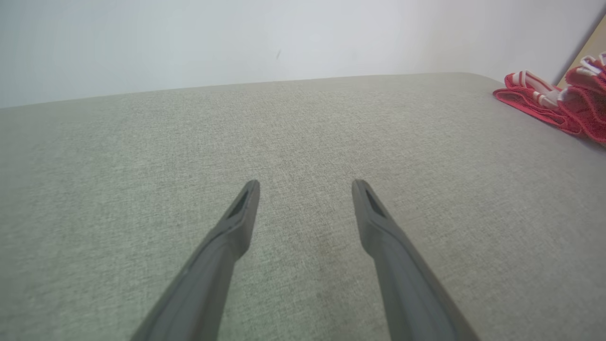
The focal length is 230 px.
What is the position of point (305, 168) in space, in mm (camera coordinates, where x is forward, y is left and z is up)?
(180, -2, 9)

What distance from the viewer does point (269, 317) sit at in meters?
0.108

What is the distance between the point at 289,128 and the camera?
8.65 inches

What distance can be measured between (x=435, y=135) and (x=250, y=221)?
8.89 inches

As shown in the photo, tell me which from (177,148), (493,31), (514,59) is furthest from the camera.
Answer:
(514,59)

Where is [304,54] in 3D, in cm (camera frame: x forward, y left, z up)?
(51.1, -0.3, 28.5)

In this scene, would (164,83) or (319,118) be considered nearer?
(319,118)

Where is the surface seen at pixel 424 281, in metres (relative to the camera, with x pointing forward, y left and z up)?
(0.063, -0.034, -0.028)

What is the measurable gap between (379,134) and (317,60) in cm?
38.5

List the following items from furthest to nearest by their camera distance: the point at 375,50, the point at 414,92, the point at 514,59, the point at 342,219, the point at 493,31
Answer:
the point at 514,59 > the point at 493,31 > the point at 375,50 > the point at 414,92 > the point at 342,219

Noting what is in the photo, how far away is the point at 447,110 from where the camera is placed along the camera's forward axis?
289 mm

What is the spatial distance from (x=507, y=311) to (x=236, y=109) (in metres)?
0.270

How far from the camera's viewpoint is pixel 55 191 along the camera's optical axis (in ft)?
0.466

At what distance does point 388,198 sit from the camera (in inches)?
6.57

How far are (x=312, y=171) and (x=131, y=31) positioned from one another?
0.445 meters

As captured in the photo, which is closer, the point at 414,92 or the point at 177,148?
the point at 177,148

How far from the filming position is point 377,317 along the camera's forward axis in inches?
4.46

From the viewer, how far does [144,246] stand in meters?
0.122

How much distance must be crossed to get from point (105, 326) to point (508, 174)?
306mm

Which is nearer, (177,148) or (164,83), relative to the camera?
(177,148)

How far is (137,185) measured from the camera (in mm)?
151

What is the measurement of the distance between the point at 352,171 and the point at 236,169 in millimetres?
90

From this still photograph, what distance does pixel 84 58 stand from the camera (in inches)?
14.76
